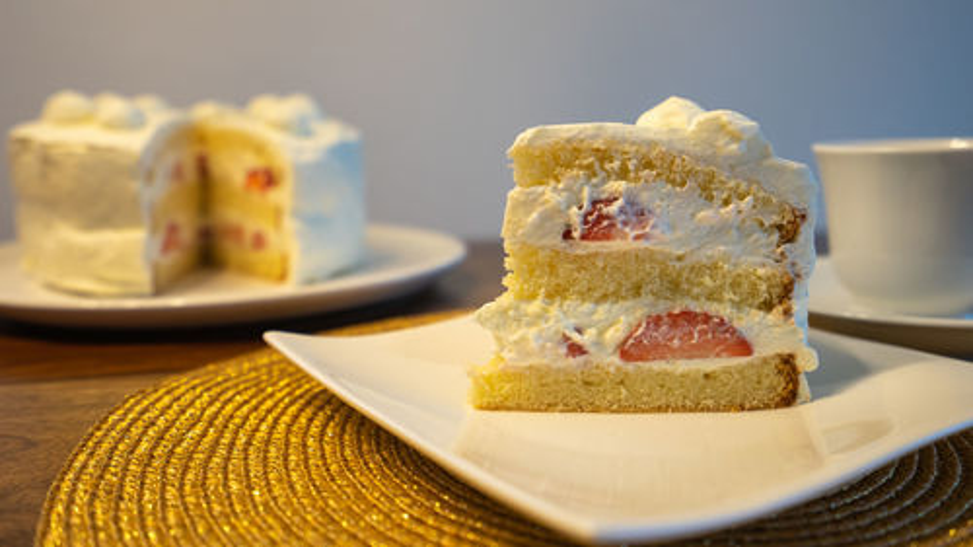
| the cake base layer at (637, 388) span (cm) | 7.8 |
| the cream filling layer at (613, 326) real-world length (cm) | 7.7 |
